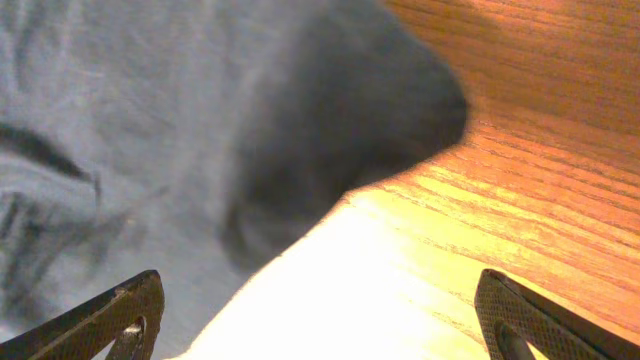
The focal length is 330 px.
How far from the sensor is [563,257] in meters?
0.151

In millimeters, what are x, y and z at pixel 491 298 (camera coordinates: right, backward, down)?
(47, -87, 32)

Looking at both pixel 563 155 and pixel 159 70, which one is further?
pixel 159 70

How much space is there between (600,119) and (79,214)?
0.308m

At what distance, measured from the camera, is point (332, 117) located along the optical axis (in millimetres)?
173

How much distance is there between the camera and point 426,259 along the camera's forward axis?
167mm

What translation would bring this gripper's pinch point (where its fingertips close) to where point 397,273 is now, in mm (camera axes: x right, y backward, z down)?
(43, -77, 16)

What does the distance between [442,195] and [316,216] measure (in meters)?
0.067

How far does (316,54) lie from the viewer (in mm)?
172

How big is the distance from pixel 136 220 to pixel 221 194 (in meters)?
0.067

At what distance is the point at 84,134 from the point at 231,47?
12.2cm

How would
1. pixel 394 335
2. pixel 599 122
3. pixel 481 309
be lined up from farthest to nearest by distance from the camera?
pixel 394 335 > pixel 599 122 > pixel 481 309

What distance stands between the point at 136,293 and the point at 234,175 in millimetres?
116

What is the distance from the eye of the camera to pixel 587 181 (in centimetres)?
14.6

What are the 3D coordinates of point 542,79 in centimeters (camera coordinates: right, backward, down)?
(10.3, -14.7, -4.5)

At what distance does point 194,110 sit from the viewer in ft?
0.637

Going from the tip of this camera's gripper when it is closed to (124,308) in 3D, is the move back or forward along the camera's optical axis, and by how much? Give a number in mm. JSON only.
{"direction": "back", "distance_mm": 20}

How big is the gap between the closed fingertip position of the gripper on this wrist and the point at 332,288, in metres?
0.092

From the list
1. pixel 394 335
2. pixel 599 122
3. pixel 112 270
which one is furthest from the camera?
pixel 112 270

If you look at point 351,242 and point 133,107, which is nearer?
point 351,242

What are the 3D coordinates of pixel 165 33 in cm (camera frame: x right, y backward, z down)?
(-9.1, -19.4, -8.8)

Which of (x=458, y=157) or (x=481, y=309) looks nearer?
(x=481, y=309)

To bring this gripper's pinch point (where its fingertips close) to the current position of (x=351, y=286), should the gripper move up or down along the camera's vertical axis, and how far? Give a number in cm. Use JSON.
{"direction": "down", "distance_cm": 2.5}

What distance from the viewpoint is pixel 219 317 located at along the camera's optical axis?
8.00 inches

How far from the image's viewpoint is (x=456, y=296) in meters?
0.165

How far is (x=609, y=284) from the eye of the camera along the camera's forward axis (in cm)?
14.7

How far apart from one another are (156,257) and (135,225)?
0.026 meters
